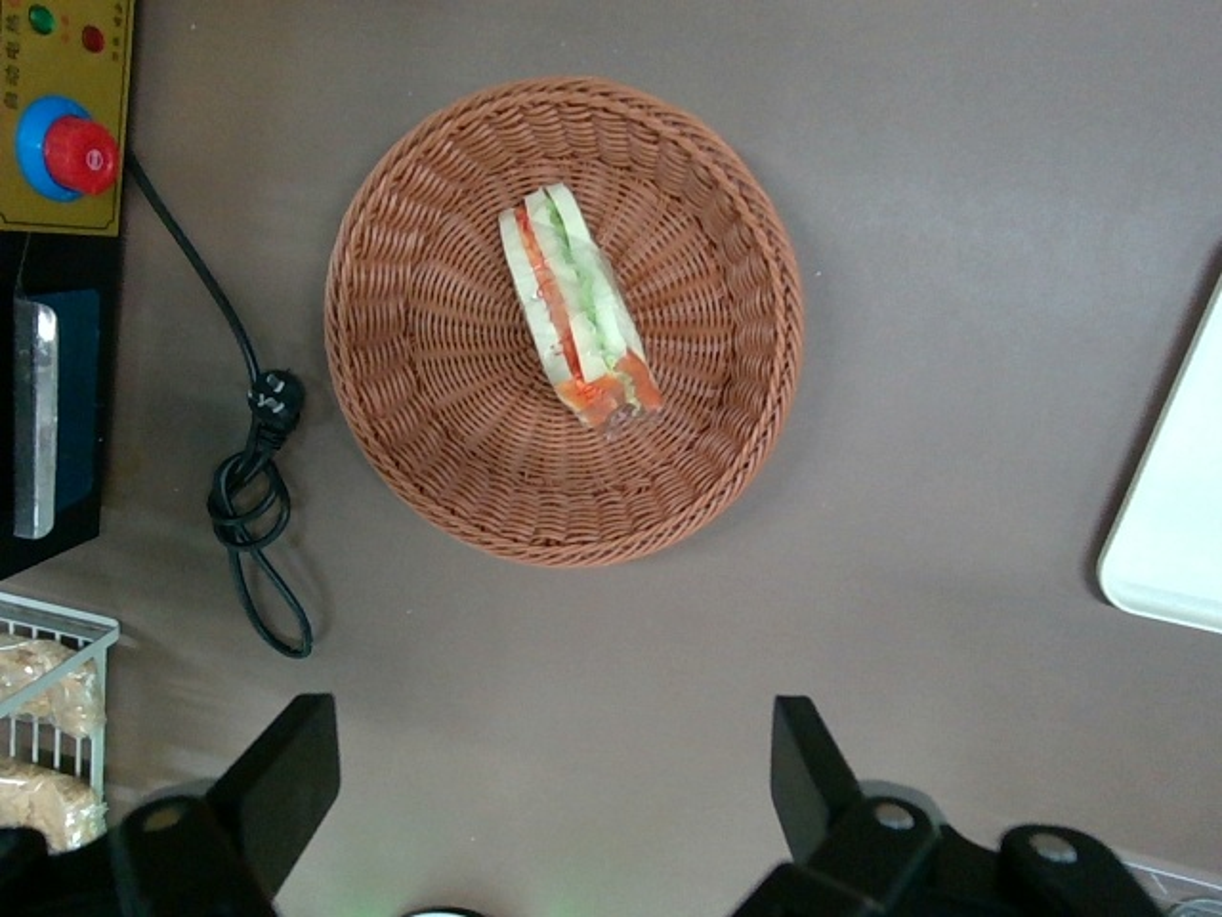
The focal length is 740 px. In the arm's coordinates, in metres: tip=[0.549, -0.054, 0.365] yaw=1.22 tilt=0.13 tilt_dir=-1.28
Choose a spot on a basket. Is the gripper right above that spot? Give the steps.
Basket: at (455, 415)
Going straight down, the gripper lands at: (648, 420)
Offset right in the picture: about -0.134 m
Offset up in the picture: about 0.003 m
Picture right, in the arm's axes = (cos(yaw), sin(yaw)) = (cos(1.22), sin(1.22)) = (0.344, 0.939)
Picture up, in the arm's axes = (-sin(yaw), cos(yaw)) = (-0.939, 0.344)
Move = offset right * picture right + offset up * picture up = -0.134 * (0.344, 0.939) + 0.003 * (-0.939, 0.344) = (-0.049, -0.125) m
Target = tip + move = (0.549, -0.054) + (-0.049, -0.125) = (0.500, -0.179) m
Length of the move = sqrt((-0.049)^2 + (-0.125)^2) = 0.134 m
Lined up (within 0.02 m)? 0.134 >= 0.02, so no
